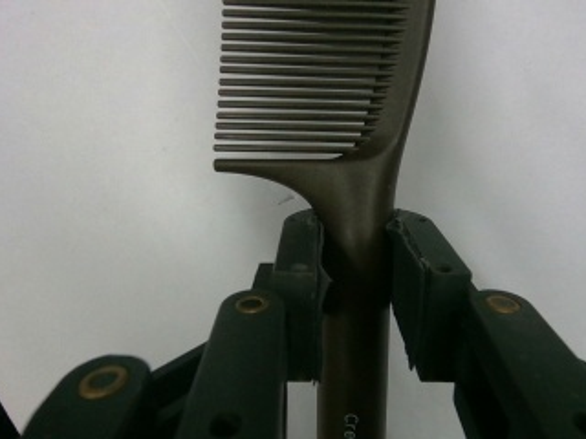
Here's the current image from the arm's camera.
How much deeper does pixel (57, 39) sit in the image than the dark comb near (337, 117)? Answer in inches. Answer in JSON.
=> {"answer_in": 2.1}
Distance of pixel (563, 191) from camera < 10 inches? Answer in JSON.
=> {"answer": true}
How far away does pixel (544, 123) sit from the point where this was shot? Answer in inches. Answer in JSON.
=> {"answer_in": 5.4}
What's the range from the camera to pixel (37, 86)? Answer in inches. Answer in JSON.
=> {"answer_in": 5.9}
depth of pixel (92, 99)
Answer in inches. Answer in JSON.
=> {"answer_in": 5.8}
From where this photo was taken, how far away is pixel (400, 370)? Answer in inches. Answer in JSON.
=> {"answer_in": 5.3}
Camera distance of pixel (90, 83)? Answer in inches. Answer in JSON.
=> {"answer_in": 5.8}
